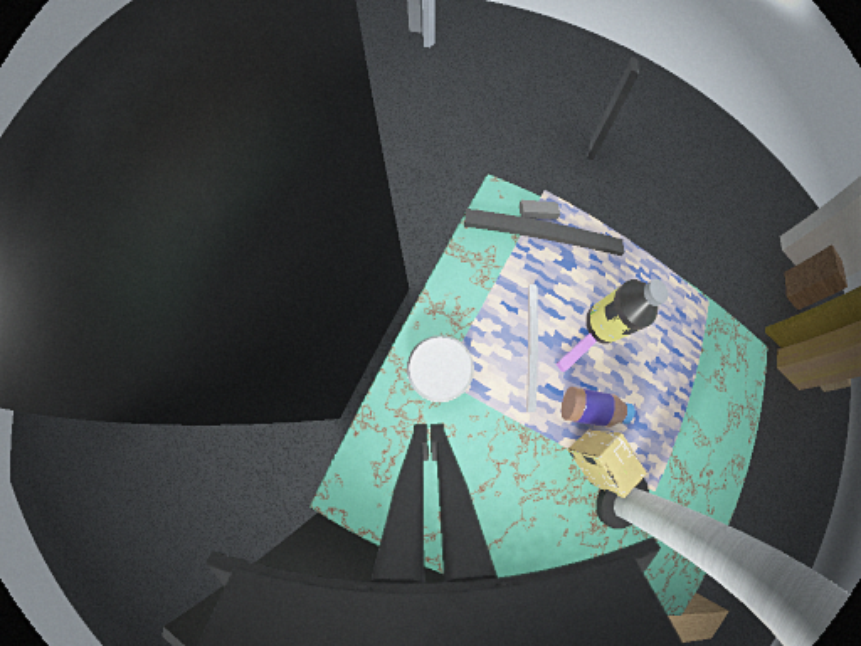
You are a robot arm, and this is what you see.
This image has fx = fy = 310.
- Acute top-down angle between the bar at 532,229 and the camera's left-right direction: 8 deg
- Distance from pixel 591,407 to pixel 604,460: 0.077 m
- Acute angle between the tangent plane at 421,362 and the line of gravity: 89 deg
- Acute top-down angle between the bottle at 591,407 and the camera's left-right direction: 14 deg
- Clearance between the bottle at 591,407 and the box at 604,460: 0.008 m
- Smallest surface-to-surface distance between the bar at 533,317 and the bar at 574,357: 0.031 m
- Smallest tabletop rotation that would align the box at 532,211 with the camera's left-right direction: 1 deg
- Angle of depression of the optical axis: 74 deg
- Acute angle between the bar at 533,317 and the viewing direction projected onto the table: 7 deg
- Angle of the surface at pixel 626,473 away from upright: 90 deg
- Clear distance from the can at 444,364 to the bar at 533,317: 0.080 m
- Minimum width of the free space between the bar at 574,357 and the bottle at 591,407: 0.023 m
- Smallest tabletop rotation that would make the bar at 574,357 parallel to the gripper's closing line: 35 deg
